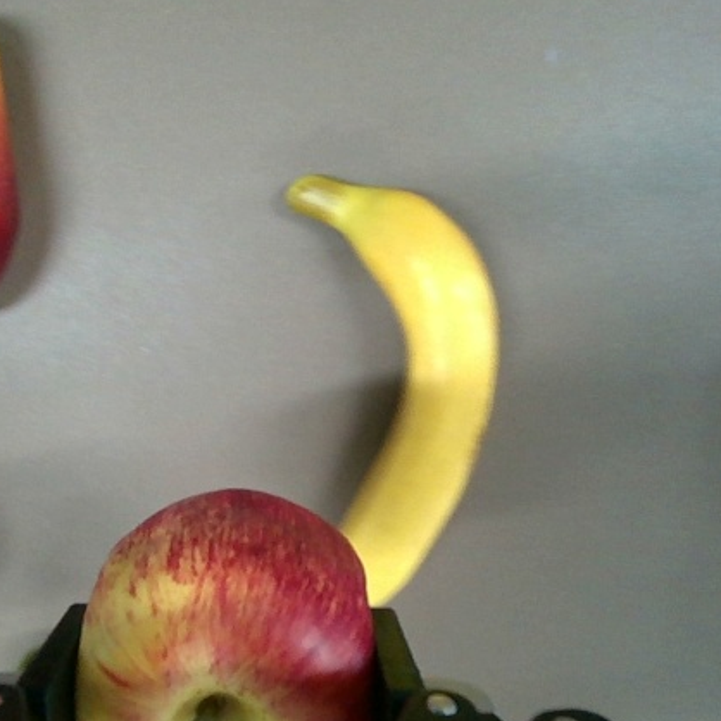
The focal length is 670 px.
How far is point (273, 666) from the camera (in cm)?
12.4
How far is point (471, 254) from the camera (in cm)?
25.9
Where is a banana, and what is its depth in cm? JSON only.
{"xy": [426, 264], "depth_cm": 25.7}
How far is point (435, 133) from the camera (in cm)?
27.9
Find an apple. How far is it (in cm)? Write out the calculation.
Pixel: (226, 640)
Edges: (80, 651), (373, 651)
Apparent span = 373 - 80 = 293 px
Actual span ~ 5.8 cm
Distance = focal length * actual span / apparent span = 670 * 5.8 / 293 = 13.3 cm
